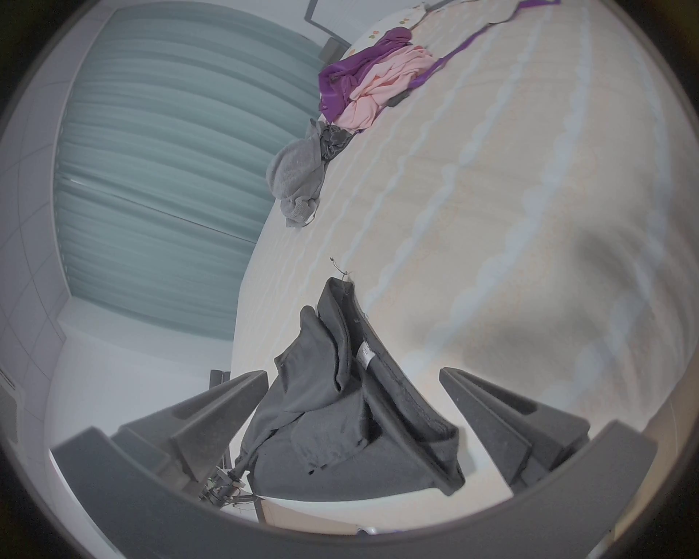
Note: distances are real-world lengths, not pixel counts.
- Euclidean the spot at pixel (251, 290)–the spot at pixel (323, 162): 69.8 cm.
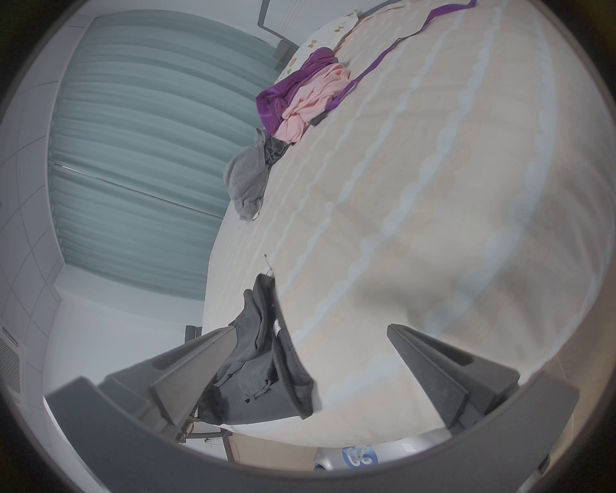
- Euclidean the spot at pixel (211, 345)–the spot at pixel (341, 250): 13.7 cm.
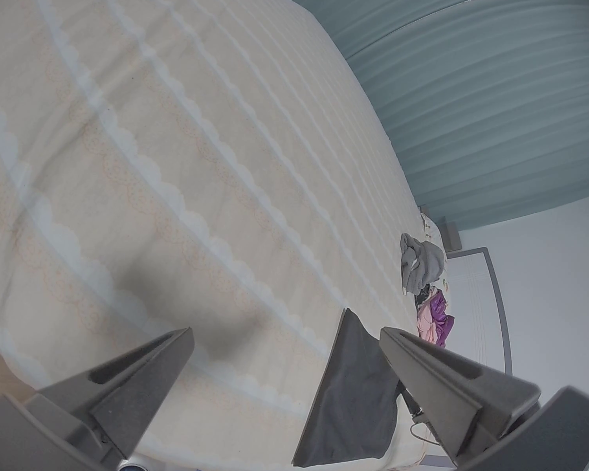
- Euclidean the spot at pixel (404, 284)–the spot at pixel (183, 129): 63.0 cm.
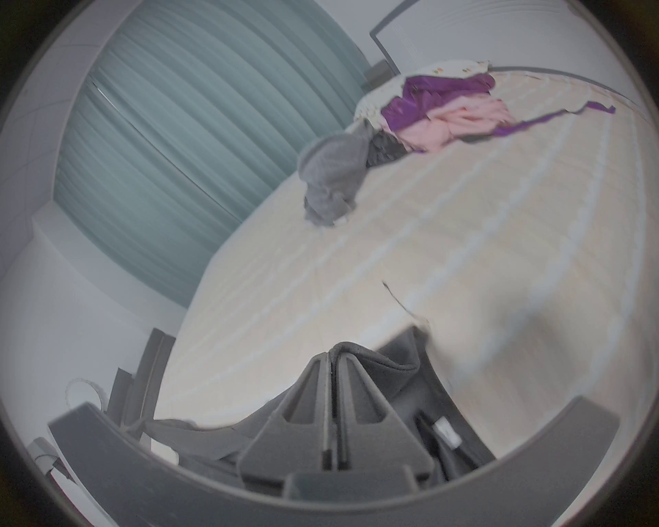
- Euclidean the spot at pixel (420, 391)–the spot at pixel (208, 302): 76.0 cm.
